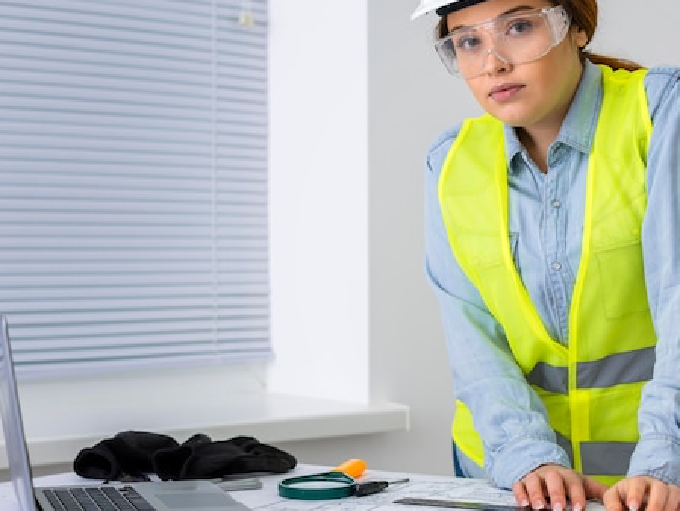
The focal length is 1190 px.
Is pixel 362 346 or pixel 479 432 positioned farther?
pixel 362 346

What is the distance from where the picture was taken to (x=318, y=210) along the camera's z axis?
309 cm

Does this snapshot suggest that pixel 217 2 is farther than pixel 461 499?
Yes

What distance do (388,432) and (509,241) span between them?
1.21m

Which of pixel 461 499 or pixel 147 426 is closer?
pixel 461 499

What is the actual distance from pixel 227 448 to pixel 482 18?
803mm

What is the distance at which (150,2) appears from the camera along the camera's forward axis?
3018mm

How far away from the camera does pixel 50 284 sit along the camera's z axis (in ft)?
9.28

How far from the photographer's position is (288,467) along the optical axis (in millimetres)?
1936

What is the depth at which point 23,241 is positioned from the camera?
9.14 ft

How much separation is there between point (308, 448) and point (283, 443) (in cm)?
7

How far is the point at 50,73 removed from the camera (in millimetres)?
2854

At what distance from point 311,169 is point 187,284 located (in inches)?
17.4

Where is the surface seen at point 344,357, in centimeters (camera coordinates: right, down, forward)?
(1, 26, 303)

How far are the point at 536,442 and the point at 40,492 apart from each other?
0.70 m

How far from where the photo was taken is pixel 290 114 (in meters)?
3.19

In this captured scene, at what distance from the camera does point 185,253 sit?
3.08m

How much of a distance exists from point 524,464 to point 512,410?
128 mm

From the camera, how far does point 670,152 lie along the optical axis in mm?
1738

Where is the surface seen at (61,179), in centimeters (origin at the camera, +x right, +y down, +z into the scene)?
(-67, -18, 285)

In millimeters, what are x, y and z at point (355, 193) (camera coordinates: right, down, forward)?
(38, -157, 2998)
